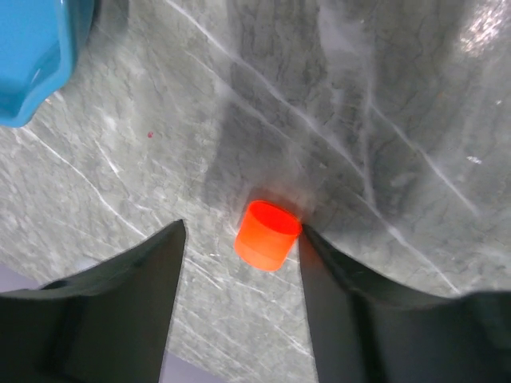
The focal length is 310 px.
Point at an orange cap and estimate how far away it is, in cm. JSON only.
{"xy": [267, 233], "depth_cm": 13.4}
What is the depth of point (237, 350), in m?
0.29
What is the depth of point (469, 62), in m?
0.08
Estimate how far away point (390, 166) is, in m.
0.11
